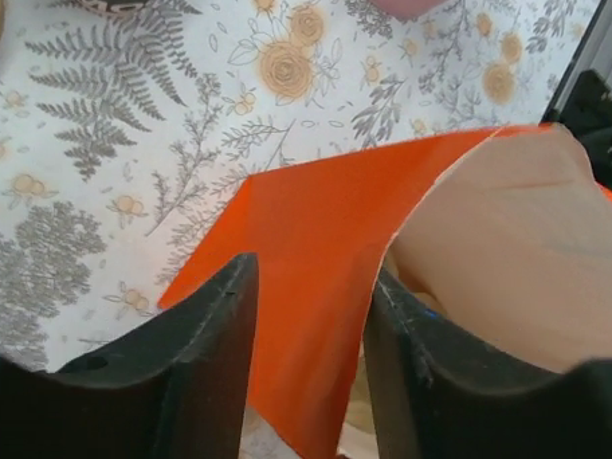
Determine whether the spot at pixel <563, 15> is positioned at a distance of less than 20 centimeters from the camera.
No
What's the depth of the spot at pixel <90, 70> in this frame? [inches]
Approx. 13.1 inches
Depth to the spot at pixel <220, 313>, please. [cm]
Approx. 10.0 centimeters
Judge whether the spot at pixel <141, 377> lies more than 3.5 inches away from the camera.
No
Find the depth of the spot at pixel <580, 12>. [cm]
Approx. 54.0 centimeters
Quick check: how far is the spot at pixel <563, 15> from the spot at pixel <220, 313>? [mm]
Approx. 565 millimeters
